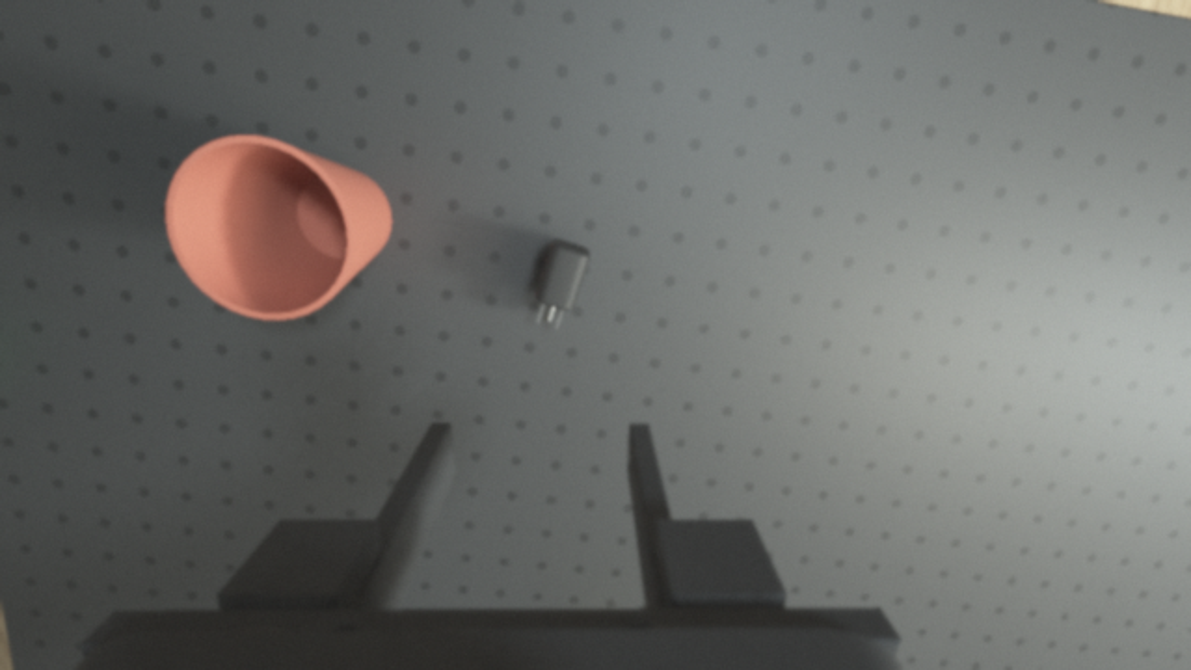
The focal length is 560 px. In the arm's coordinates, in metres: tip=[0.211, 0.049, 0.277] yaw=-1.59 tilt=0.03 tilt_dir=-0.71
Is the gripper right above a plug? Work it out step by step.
Plug: at (562, 278)
Going straight down, the gripper lands at: (561, 277)
Error right in the picture ≈ 0.001 m
Error up in the picture ≈ -0.001 m
Picture right, in the arm's axes = (cos(yaw), sin(yaw)) = (cos(-1.59), sin(-1.59)) = (-0.019, -1.000)
Picture up, in the arm's axes = (-sin(yaw), cos(yaw)) = (1.000, -0.019)
Move = error right × picture right + error up × picture up = 0.001 × (-0.019, -1.000) + (-0.001) × (1.000, -0.019) = (-0.001, -0.001) m
New position = tip + move = (0.211, 0.049) + (-0.001, -0.001) = (0.210, 0.048) m
Length of the move = √((-0.001)² + (-0.001)²) = 0.001 m
Lined up (within 0.02 m)? 0.001 < 0.02, so yes
